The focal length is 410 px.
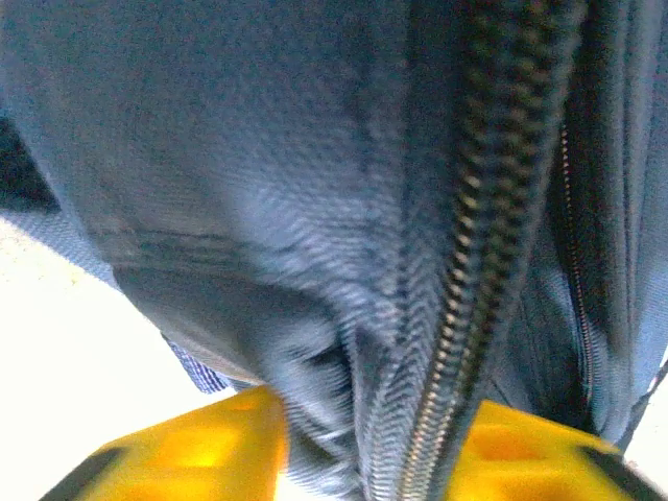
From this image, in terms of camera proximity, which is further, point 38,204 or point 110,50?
point 38,204

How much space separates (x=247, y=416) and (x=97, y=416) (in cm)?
7.0

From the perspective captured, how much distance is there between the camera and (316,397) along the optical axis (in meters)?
0.07

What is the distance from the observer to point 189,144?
6.3 cm

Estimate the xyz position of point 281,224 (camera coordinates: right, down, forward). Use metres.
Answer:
(-0.009, -0.004, 0.065)

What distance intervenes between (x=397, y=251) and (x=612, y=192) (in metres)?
0.06

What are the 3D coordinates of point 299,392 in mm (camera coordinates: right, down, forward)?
(-7, 26, 74)

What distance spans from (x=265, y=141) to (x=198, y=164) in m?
0.01

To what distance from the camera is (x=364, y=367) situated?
2.65 inches

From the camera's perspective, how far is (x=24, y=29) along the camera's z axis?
0.06m

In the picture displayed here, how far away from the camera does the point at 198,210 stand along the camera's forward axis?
6.9cm

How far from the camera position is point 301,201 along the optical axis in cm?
6.2

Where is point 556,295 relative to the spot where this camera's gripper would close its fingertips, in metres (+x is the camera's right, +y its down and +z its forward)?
(0.055, -0.023, 0.012)

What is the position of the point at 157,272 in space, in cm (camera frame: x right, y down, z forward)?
(-3.6, 0.4, 8.0)

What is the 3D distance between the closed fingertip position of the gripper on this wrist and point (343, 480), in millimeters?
15

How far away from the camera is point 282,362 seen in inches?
2.88

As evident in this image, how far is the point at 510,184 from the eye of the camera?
50 millimetres

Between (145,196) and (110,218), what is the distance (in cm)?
1.2

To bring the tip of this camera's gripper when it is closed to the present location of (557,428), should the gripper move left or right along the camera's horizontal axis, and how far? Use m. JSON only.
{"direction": "right", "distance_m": 0.035}

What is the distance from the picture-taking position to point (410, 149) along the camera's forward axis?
0.05 m

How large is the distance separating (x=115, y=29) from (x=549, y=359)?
124 mm

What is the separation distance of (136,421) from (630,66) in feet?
0.50

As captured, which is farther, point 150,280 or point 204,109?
point 150,280
